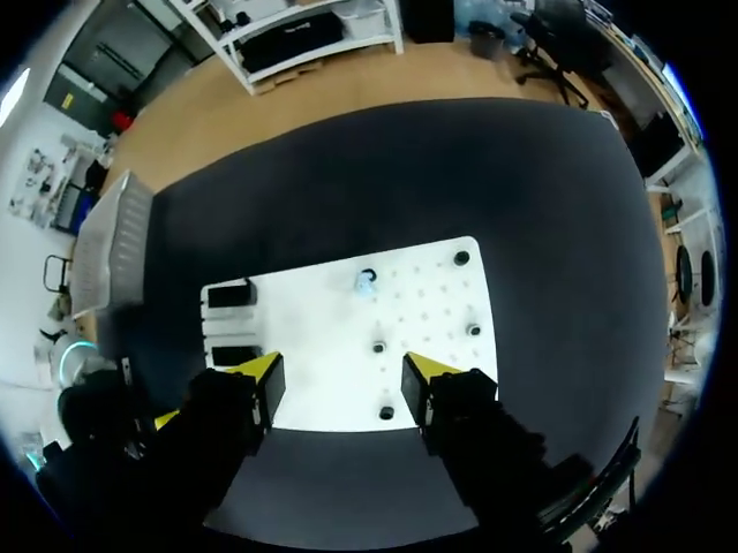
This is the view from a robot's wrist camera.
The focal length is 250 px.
### Calculate the distance from the point at (286, 103) to the point at (502, 315). (Unit: inches)
Estimated: 66 inches.

### As seen in the photo, which lies farther from the camera: the point at (264, 97) or the point at (460, 173)?
The point at (264, 97), I'd say.

### Tell me the distance from the viewpoint to the point at (535, 154). (Unit: inches)
The depth is 8 inches.

